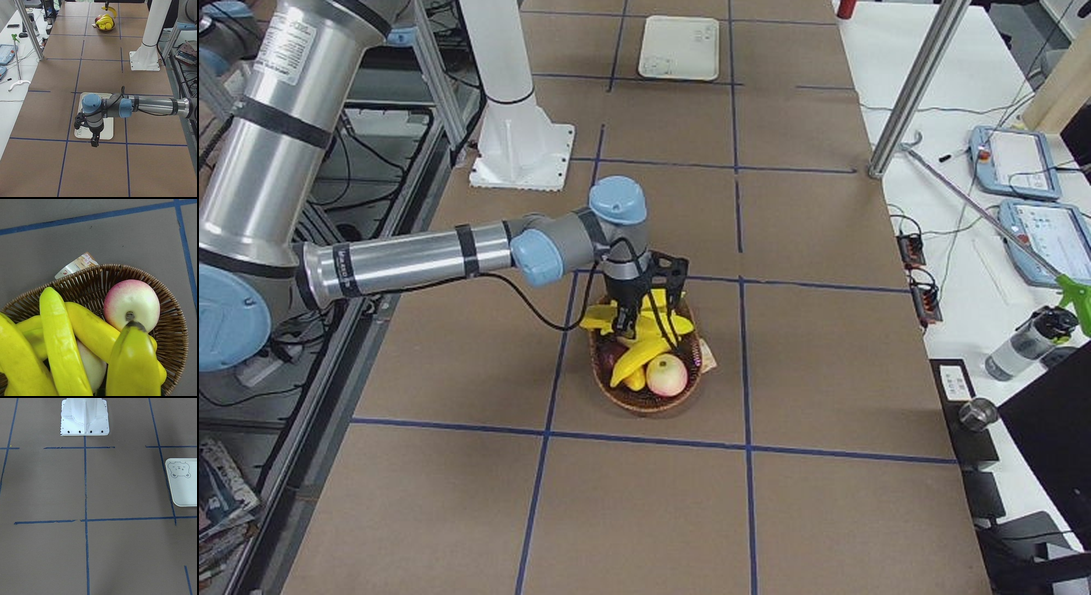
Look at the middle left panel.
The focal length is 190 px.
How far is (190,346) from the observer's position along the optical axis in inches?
12.54

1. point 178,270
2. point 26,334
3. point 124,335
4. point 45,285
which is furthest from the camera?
point 178,270

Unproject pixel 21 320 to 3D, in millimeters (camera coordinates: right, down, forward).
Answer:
(-122, 37, 310)

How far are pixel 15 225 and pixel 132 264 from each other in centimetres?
21.4

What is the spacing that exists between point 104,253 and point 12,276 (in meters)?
0.163

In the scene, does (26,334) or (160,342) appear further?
(160,342)

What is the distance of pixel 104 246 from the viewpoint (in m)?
0.331

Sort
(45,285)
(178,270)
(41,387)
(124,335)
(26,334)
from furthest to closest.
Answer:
(178,270)
(45,285)
(26,334)
(41,387)
(124,335)

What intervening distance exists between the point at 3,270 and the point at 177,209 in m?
0.323

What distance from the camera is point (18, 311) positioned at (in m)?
0.301

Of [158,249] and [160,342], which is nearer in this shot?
[160,342]

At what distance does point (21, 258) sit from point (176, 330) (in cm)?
28.4

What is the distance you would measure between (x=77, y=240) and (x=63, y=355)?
7.97 inches

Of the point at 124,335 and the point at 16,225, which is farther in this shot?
the point at 16,225

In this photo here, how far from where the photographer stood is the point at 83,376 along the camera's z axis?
0.705 feet

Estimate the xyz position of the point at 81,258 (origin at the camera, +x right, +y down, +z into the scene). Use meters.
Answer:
(-0.029, -0.068, 0.329)

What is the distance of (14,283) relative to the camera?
13.20 inches

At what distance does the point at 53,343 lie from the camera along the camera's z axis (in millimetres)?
223

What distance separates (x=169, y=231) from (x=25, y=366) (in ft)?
0.998

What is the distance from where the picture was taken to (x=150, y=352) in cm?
11.3

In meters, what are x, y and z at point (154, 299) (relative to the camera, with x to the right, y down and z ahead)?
(0.076, 0.003, 0.250)

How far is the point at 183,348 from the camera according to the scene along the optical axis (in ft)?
0.916

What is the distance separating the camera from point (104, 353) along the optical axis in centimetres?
22.9
